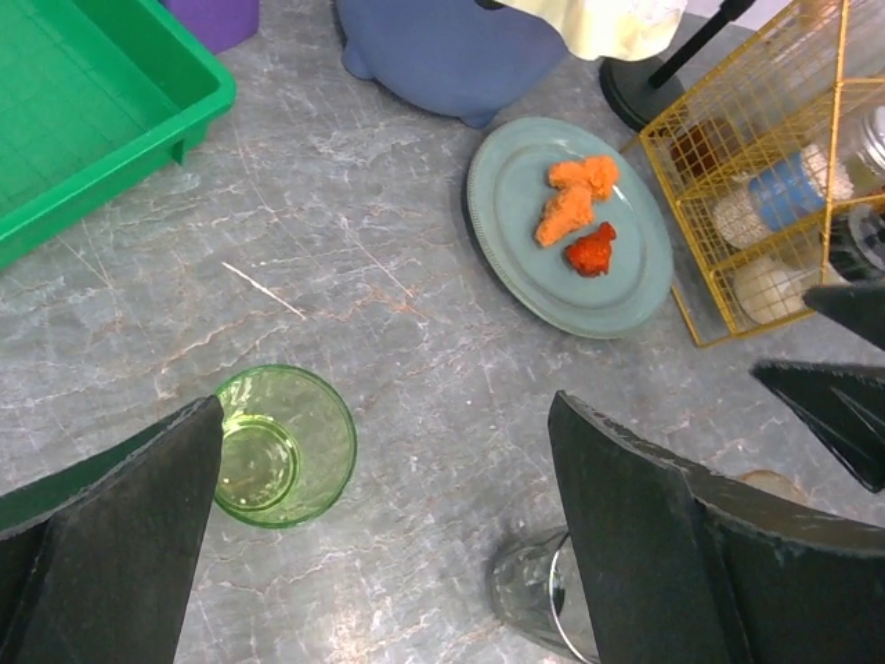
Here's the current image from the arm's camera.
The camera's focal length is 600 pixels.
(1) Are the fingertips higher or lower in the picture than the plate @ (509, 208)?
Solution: lower
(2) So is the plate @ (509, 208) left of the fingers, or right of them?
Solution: right
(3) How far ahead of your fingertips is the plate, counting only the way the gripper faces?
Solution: approximately 339 mm
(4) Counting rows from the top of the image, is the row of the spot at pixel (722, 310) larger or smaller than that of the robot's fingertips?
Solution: smaller
